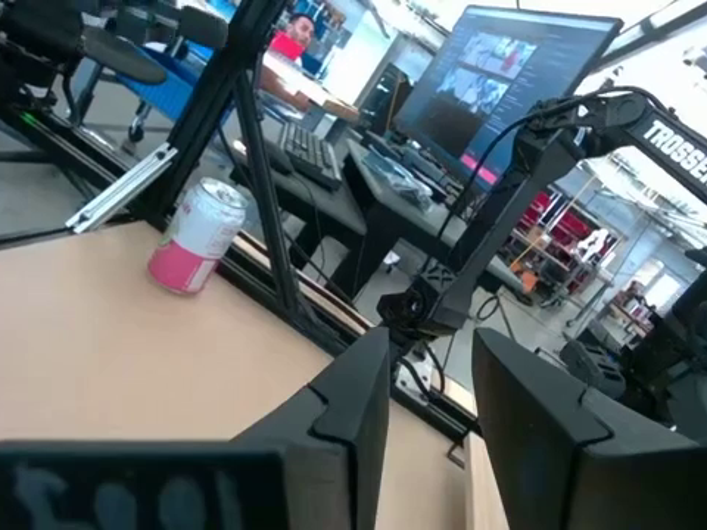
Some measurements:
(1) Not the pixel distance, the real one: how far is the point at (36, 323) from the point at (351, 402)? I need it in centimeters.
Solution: Approx. 41.9 centimeters
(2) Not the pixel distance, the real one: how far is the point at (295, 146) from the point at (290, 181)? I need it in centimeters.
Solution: Approx. 18.4 centimeters
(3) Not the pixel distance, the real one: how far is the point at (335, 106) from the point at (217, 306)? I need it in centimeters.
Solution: Approx. 203.6 centimeters
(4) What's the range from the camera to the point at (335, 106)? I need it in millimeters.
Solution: Approx. 2424 millimeters
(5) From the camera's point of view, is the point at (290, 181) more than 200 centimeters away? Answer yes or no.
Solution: No
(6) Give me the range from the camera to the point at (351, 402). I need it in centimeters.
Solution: Approx. 7.0 centimeters
